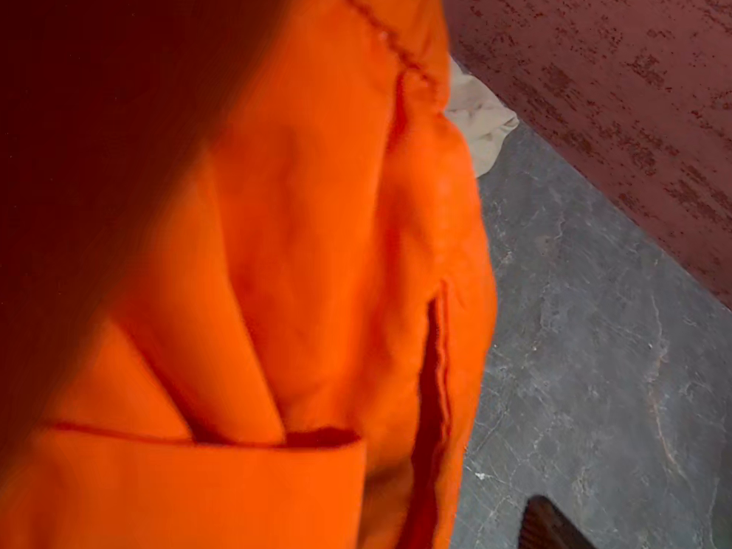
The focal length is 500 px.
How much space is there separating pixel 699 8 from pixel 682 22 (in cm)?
1.9

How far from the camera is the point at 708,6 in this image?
526 mm

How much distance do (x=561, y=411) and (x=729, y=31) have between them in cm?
41.1

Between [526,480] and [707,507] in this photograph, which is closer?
[526,480]

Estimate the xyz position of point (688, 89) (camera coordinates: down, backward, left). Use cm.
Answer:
(-19.6, -57.4, -36.0)

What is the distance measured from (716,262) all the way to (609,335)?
0.254m

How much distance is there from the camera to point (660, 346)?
0.525 meters

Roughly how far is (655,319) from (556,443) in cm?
20.7

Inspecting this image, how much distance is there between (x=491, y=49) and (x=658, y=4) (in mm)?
206

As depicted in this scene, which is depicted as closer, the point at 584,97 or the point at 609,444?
the point at 609,444

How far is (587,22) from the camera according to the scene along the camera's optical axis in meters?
0.604

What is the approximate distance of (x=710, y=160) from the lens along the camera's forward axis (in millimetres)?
596

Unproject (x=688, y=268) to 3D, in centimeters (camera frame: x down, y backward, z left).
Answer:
(-1.0, -67.3, -41.3)

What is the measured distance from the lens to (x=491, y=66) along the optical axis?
2.328ft

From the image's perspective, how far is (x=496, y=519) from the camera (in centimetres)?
37.2

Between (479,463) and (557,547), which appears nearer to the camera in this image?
(557,547)

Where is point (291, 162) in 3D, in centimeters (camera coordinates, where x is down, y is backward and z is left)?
(-1.3, -6.0, 0.9)

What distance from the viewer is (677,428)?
480 millimetres

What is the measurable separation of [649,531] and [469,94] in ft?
1.354

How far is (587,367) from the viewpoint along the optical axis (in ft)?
1.563

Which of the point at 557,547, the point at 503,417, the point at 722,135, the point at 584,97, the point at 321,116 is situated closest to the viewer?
the point at 321,116

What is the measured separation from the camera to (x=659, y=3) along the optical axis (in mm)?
551

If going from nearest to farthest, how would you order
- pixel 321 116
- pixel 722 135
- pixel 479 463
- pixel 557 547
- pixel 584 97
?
pixel 321 116
pixel 557 547
pixel 479 463
pixel 722 135
pixel 584 97
